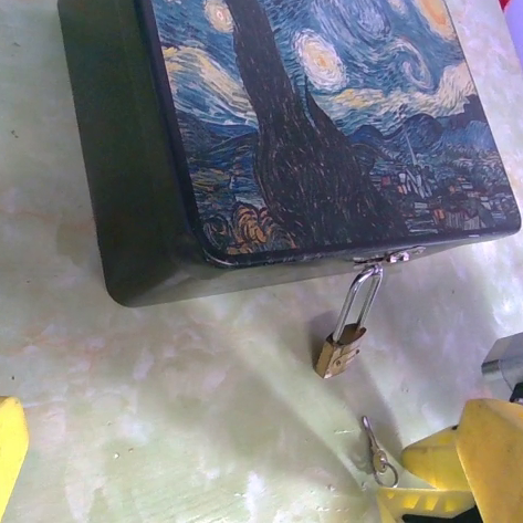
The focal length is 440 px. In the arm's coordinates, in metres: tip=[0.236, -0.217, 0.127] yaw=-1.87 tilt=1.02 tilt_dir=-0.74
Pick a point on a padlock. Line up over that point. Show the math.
Padlock: pixel (338, 352)
Spot straight below the gripper: (89, 406)
Gap right in the picture: about 0.128 m
Gap up in the picture: about 0.032 m
Picture right, in the arm's axes = (cos(yaw), sin(yaw)) = (cos(-1.87), sin(-1.87)) = (-0.295, -0.956)
Picture up, in the arm's axes = (-sin(yaw), cos(yaw)) = (0.956, -0.295)
Move = gap right * picture right + gap up * picture up = 0.128 * (-0.295, -0.956) + 0.032 * (0.956, -0.295) = (-0.007, -0.132) m
Goal = tip + move = (0.236, -0.217) + (-0.007, -0.132) = (0.229, -0.349) m
Distance to move = sqrt((-0.007)^2 + (-0.132)^2) = 0.132 m
Lined up to begin with (within 0.02 m)? 0.132 >= 0.02, so no
